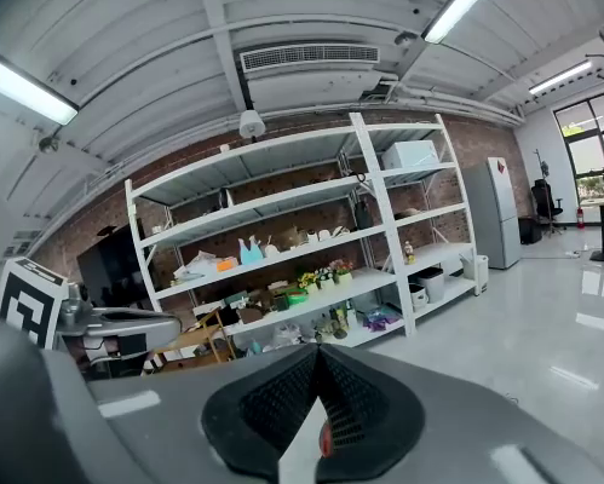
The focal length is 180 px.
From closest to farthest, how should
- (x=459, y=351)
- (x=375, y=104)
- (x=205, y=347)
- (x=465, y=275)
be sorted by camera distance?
(x=459, y=351) → (x=205, y=347) → (x=465, y=275) → (x=375, y=104)

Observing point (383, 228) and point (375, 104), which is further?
point (375, 104)

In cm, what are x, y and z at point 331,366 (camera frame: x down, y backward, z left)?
(6.9, -8.7, -1.5)

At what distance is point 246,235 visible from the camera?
1.823 metres

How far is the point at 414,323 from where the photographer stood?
4.163 feet

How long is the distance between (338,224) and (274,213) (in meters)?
0.665

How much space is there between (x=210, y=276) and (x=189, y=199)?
3.376 feet

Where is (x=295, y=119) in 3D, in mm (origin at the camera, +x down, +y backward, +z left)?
(-1402, -1918, 92)

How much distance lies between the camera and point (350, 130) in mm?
1278

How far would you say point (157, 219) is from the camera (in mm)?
1808

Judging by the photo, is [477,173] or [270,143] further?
[477,173]

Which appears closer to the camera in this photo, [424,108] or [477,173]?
[477,173]

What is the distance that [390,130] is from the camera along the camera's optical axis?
134.9 cm

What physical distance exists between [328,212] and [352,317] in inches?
42.03

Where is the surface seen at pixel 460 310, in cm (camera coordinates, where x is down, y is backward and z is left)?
(62.3, -128.4, -150.5)

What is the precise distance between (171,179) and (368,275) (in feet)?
5.778

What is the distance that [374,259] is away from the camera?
6.099 feet

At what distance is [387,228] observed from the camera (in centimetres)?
127.2

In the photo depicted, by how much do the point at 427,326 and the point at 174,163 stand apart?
308.5cm

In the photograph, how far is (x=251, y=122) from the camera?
127.2 centimetres

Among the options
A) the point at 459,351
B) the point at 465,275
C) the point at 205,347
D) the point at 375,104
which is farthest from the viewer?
the point at 375,104

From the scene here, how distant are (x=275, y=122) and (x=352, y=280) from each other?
187.6 centimetres

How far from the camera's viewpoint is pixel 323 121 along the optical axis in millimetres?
1936
